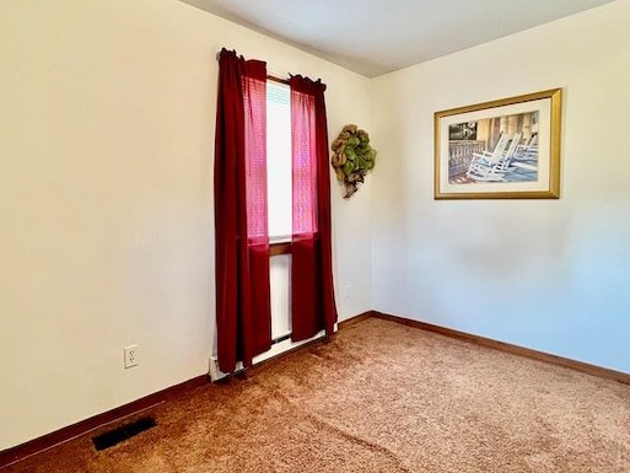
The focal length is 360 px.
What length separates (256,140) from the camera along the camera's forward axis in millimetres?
2462

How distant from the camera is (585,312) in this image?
8.26 feet

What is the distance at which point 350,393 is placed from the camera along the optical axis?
7.41 feet

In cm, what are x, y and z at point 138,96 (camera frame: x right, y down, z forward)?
(-101, -80, 198)

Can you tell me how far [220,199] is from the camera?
2.32 metres

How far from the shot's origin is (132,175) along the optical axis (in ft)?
6.52

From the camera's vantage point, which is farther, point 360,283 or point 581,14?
point 360,283

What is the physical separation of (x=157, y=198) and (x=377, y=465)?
1.80 m

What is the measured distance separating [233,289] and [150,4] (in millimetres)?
1791

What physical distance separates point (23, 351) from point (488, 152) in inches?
127

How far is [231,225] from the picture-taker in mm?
2319

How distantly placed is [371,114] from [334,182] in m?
0.90

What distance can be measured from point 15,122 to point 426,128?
2925mm

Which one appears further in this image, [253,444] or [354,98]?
[354,98]

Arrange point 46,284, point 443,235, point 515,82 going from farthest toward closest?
point 443,235 > point 515,82 > point 46,284

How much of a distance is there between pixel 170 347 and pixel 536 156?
9.31 feet

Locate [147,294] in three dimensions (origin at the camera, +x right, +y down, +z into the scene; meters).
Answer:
(-0.98, 0.33, 2.09)

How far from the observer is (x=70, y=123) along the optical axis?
1.76m

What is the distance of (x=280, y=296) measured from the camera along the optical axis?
2.83 meters

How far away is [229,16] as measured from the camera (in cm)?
231

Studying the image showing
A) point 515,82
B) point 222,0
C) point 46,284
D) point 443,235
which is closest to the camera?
point 46,284

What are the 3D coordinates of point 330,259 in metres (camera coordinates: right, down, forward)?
(0.14, 0.19, 3.08)

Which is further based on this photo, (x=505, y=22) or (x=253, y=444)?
(x=505, y=22)
